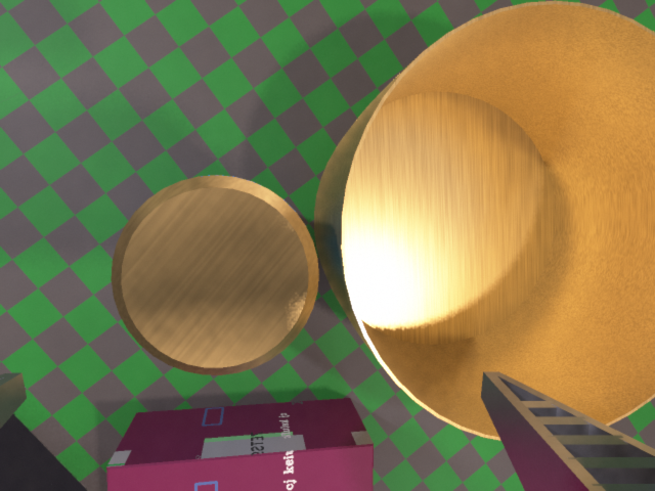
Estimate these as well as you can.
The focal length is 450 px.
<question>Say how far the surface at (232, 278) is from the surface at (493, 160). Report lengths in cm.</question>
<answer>20.2</answer>
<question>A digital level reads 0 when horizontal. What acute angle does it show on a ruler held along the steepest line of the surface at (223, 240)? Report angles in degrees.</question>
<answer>0</answer>
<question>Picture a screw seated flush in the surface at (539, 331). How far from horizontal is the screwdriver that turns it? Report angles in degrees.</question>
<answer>4</answer>
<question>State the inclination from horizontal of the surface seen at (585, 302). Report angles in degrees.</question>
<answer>86</answer>
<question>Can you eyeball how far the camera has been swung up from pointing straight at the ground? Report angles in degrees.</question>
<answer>11</answer>
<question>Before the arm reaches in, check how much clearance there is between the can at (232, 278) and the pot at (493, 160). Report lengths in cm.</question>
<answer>1.0</answer>
